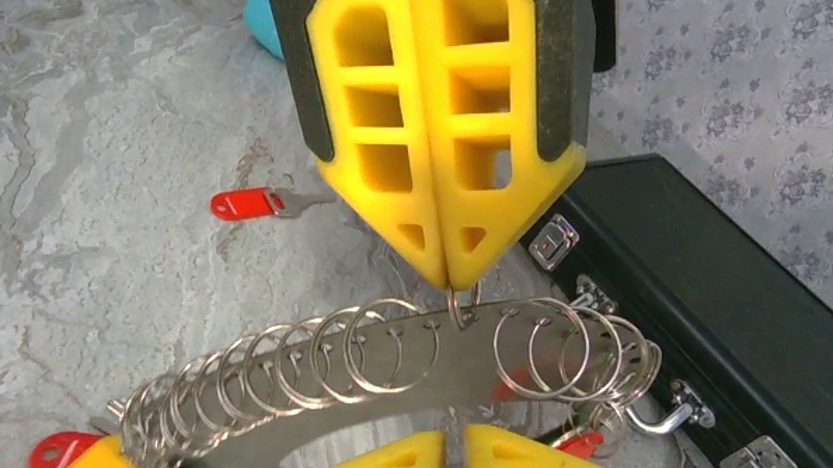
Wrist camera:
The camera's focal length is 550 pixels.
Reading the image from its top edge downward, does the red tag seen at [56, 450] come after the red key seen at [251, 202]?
Yes.
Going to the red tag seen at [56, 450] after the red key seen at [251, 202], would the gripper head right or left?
Left.
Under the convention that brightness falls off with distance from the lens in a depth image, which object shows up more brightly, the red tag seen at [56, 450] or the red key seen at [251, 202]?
The red tag.
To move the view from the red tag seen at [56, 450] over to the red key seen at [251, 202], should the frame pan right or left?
Right.
